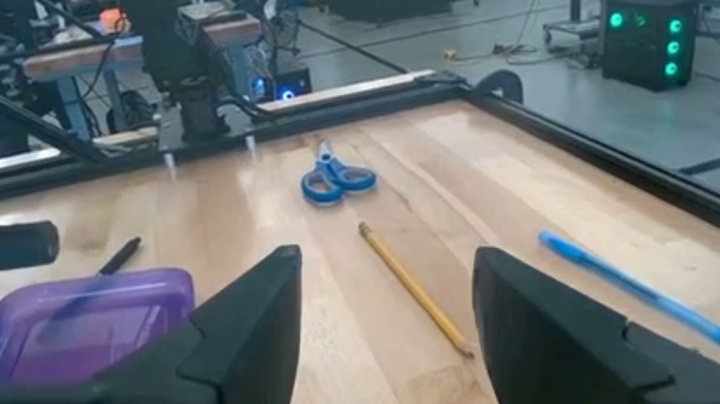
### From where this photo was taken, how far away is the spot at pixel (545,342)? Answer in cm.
about 7.9 cm

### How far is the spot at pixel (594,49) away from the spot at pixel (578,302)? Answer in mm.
about 3436 mm

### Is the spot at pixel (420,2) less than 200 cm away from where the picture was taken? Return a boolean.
false

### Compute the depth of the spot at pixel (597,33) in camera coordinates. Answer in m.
about 3.110 m

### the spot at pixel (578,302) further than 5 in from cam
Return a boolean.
false

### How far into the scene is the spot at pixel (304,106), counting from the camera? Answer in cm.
about 76.5 cm

